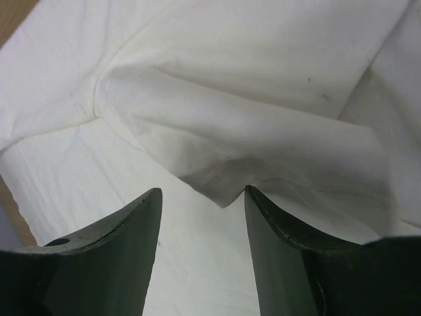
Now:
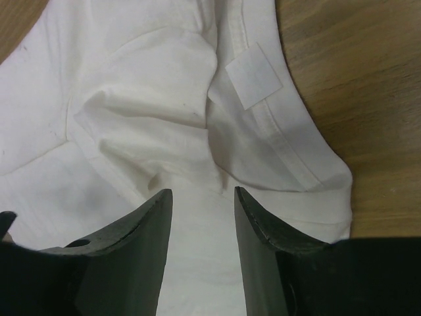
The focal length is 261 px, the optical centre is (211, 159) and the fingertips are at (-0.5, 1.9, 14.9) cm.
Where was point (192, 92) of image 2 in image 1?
[340, 56]
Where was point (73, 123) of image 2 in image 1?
[99, 93]
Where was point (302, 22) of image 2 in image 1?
out of view
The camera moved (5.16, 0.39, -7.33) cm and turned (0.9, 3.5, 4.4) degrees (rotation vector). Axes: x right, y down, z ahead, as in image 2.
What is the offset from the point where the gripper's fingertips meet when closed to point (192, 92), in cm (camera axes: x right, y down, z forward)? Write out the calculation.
Match in image 1: (340, 56)
Lens distortion: small
Without the rotation = (340, 56) rotated by (-0.9, -3.5, -4.4) degrees = (312, 55)
Shift in x = 312 - 192 = 120 px
Pixels from centre = 312 - 211 = 101 px
Depth = (focal length · move right - pixels from centre · move ahead) / shift = (261 · 5.16 - 101 · (-7.33)) / 120 = (1346.76 - (-740.33)) / 120 = 2087.09 / 120 = 17.4 cm
Right of the camera = (x - centre x) · depth / focal length = (192 - 211) · 17.4 / 261 = -1.3 cm
Down from the camera = (y - centre y) · depth / focal length = (92 - 159) · 17.4 / 261 = -4.5 cm
From the fingertips = (right, down, depth) - fingertips = (-1.3, -4.5, 17.4) - (-0.5, 1.9, 14.9) = (-0.8, -6.4, 2.5) cm
Would the fingertips close on that exact spot? no
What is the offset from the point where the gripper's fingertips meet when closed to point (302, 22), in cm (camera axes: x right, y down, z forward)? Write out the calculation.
Match in image 1: out of view, so can't triangulate
Depth by eye ≈ 13.6 cm
Right of the camera ≈ 4.8 cm
Down from the camera ≈ -7.3 cm
From the fingertips = (right, down, depth) - fingertips = (4.8, -7.3, 13.6) - (-0.5, 1.9, 14.9) = (5.3, -9.2, -1.3) cm
Would the fingertips close on that exact spot? no
